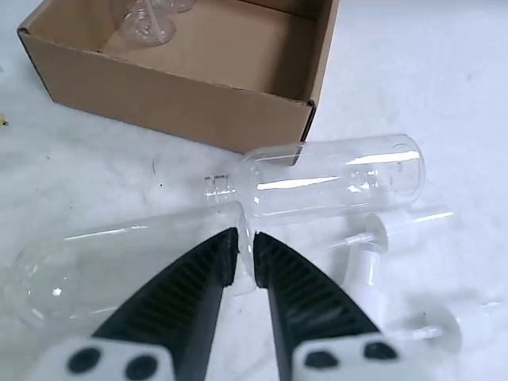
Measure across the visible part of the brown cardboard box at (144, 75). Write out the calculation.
Actual size ≈ 15.2 cm
Edge pixels: (40, 75), (322, 75)
Apparent size = 322 − 40 = 282 px
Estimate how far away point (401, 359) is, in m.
0.07
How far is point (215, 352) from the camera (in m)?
0.16
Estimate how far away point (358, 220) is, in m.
0.20
